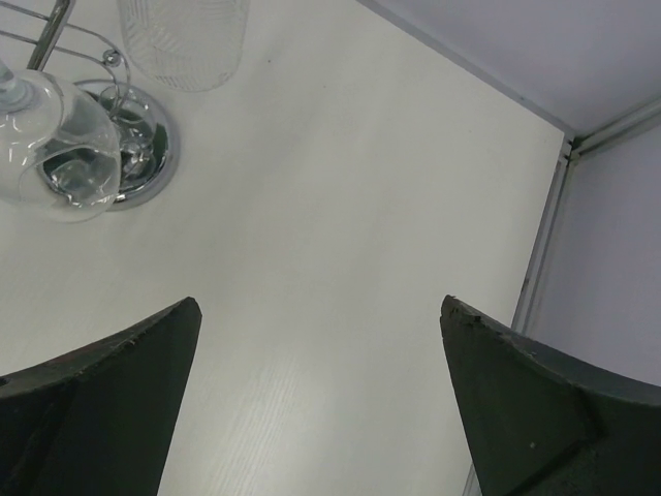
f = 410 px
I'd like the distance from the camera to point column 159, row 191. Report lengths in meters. 0.442 m.
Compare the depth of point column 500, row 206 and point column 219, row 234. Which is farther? Point column 500, row 206, it's more distant.
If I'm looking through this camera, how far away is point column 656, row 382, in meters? The depth is 0.397 m.
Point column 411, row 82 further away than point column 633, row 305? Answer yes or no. yes
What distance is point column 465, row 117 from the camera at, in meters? Approximately 0.581 m.
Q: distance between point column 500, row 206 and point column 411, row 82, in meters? It's about 0.214 m.
